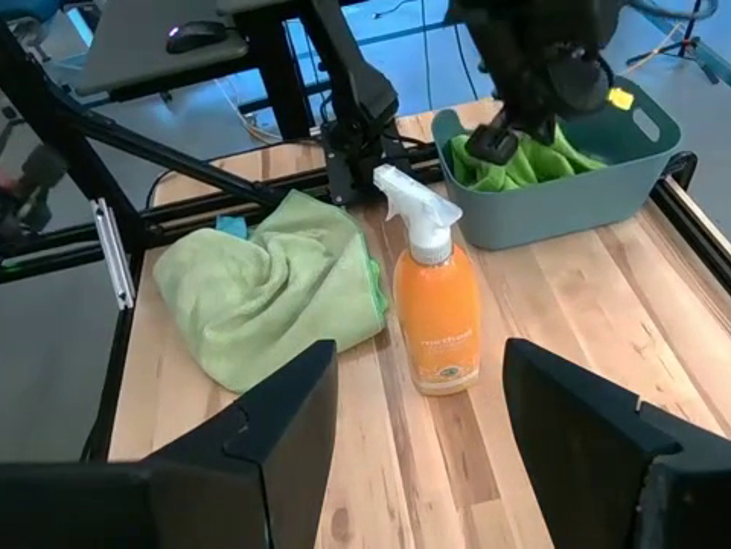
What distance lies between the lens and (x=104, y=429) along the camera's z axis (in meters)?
0.58

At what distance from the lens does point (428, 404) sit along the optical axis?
1.734 feet

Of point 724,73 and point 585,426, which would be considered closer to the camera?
point 585,426

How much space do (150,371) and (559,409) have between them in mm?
624

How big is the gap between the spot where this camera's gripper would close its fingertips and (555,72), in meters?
0.44

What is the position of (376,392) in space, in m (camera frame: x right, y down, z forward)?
(0.013, 0.131, 0.548)

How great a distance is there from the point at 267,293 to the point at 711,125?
2.22 metres

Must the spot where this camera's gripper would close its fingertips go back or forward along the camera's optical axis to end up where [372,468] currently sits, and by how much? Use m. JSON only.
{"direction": "forward", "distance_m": 0.386}

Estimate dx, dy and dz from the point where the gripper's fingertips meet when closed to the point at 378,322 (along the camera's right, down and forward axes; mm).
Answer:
(2, 38, 473)

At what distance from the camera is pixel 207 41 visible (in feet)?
3.40

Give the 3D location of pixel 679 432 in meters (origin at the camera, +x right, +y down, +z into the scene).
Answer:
(0.042, 0.021, 0.064)

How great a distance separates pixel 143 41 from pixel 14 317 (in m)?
1.42

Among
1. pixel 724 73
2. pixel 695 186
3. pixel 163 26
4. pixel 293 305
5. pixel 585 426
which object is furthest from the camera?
pixel 724 73

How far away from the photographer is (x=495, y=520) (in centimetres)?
44.6

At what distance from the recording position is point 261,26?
997 millimetres

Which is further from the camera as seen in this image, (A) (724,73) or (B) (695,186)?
(A) (724,73)

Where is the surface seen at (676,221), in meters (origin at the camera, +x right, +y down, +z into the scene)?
(0.404, -0.068, 0.623)

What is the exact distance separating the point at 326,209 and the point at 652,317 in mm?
438

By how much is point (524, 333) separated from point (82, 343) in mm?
1757

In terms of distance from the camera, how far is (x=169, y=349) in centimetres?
63.4

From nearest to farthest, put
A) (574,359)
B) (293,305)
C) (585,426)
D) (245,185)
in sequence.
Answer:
(585,426)
(574,359)
(293,305)
(245,185)

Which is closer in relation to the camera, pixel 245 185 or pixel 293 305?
pixel 293 305

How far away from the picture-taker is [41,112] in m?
0.58

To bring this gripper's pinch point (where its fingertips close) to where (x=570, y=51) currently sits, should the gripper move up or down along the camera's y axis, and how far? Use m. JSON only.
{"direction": "up", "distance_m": 0.221}

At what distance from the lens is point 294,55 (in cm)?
107.8

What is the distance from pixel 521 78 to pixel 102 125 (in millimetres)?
494

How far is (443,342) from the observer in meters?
0.45
